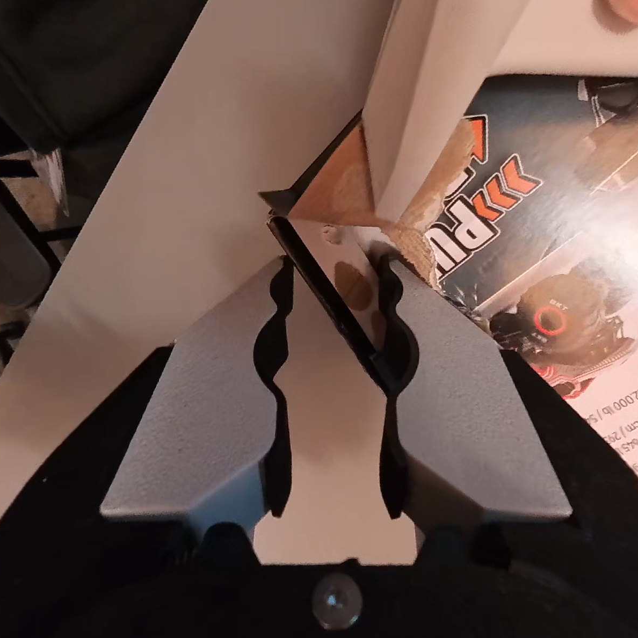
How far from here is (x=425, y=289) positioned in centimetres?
11.2

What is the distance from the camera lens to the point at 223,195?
227 mm

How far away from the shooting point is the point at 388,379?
0.417 feet

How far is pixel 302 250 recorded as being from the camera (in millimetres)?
122

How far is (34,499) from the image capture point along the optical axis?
0.067 meters

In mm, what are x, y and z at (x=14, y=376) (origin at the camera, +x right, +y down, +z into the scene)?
(-221, 41, 328)

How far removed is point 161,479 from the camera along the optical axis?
0.226 ft

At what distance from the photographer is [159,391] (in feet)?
0.277

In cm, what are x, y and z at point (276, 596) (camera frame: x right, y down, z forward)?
(-0.5, 3.2, 5.2)

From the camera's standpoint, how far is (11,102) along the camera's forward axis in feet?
0.829

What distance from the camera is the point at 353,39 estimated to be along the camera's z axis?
18.3 cm

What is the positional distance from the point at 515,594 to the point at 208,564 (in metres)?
0.038

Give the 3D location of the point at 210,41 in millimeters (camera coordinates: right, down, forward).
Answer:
(-51, -133, 204)

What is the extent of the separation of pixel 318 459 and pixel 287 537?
6.7 cm
